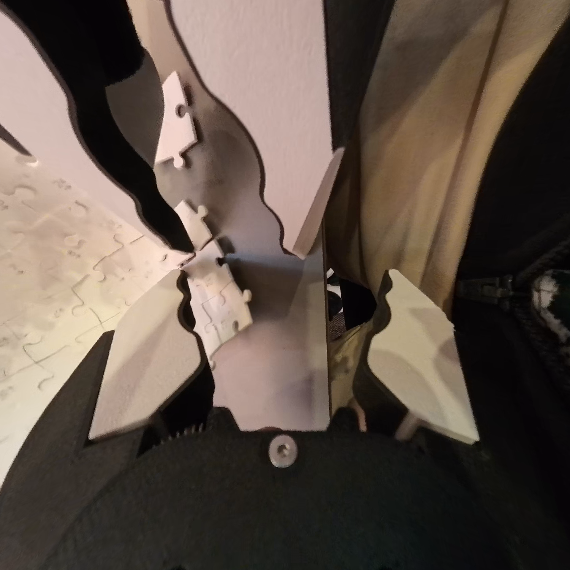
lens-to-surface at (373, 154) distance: 14.0 centimeters
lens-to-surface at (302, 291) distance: 13.1 centimeters
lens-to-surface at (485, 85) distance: 10.7 centimeters
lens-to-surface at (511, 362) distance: 7.8 centimeters
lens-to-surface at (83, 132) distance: 6.2 centimeters
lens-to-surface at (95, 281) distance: 12.7 centimeters
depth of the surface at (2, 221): 10.2 centimeters
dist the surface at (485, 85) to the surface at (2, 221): 21.9 centimeters
